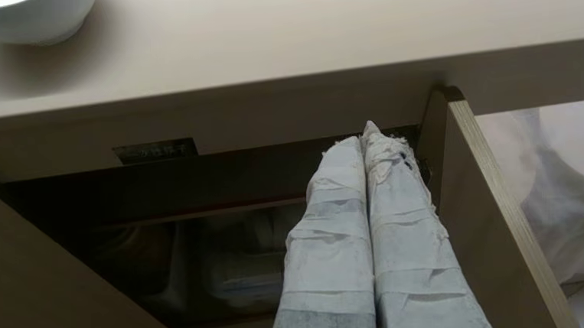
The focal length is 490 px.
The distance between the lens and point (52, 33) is 34.5 centimetres.
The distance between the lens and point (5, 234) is 48.1 centimetres.
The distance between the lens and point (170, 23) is 37.6 centimetres.
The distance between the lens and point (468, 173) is 35.4 centimetres.
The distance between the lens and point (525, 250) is 30.9 centimetres.
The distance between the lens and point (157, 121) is 37.6 centimetres.
